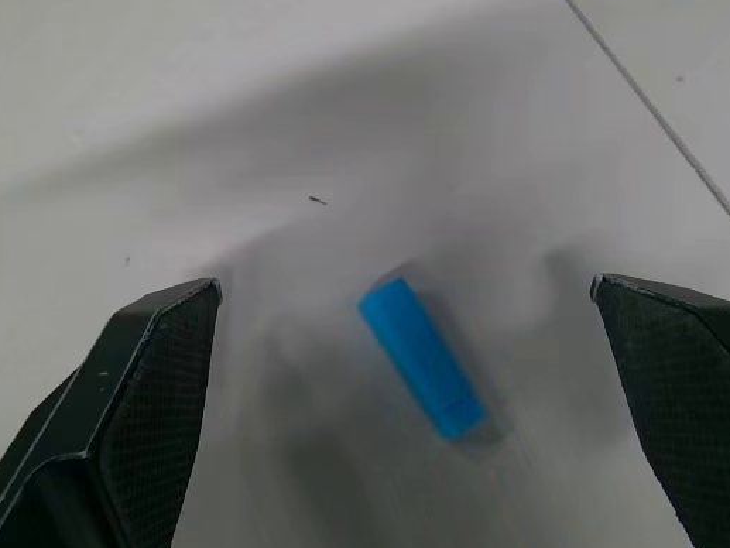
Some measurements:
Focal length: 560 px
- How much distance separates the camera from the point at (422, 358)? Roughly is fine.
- Roughly 11 cm
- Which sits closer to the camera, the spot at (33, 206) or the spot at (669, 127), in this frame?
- The spot at (33, 206)
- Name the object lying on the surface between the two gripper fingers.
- a blue block
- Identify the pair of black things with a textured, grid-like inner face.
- They are the gripper's fingers.
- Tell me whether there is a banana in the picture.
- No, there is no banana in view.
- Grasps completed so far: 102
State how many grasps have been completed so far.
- 102 grasps
